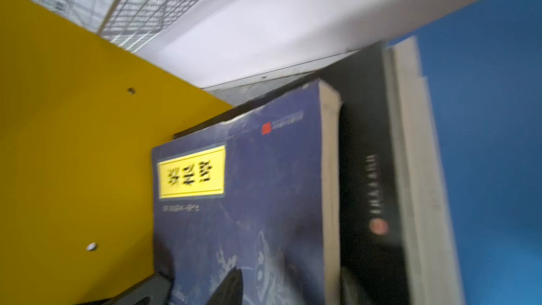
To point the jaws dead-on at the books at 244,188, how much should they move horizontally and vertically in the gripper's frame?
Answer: Go 0.02 m to the left and 0.02 m up.
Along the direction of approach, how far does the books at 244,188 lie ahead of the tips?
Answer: Approx. 0.04 m.
